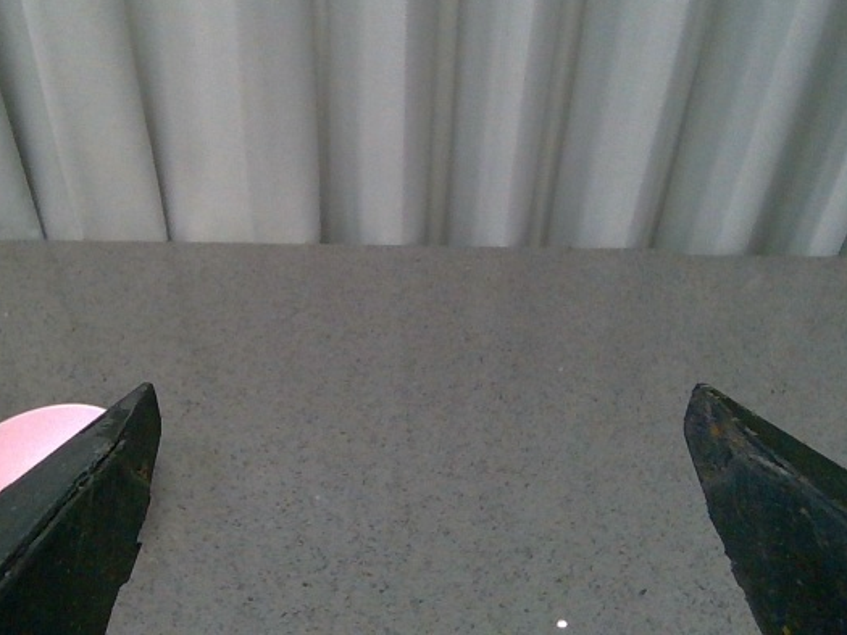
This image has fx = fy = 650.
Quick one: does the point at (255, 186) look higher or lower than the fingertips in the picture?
higher

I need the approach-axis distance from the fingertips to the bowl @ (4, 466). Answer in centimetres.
21.6

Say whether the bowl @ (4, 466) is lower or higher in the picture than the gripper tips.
lower

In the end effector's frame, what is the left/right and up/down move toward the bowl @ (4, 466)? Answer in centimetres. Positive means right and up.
[-24.1, -26.0]

